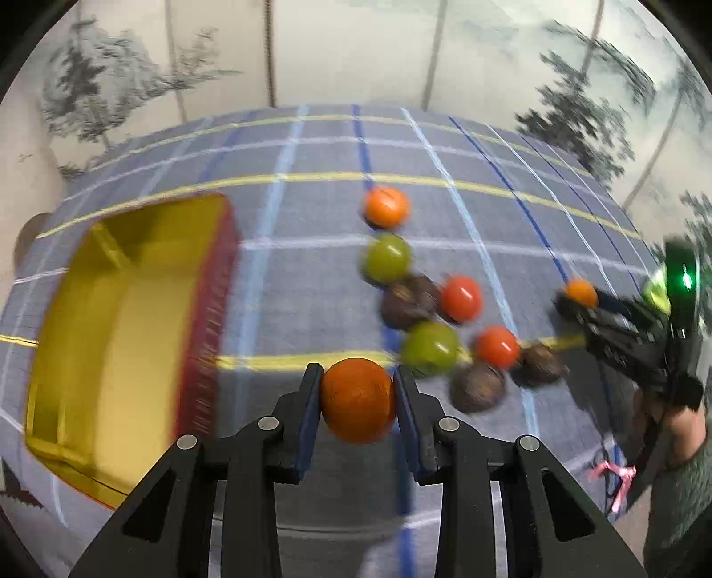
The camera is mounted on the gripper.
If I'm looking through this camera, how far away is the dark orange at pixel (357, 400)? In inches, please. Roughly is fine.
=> about 4in
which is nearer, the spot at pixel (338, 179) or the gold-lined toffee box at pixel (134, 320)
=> the gold-lined toffee box at pixel (134, 320)
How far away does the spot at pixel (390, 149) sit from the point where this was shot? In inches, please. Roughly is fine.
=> about 14in
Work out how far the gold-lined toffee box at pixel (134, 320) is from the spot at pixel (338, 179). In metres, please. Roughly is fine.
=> about 0.26m
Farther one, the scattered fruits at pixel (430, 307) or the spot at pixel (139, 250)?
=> the spot at pixel (139, 250)
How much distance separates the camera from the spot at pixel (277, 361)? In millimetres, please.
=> about 172mm
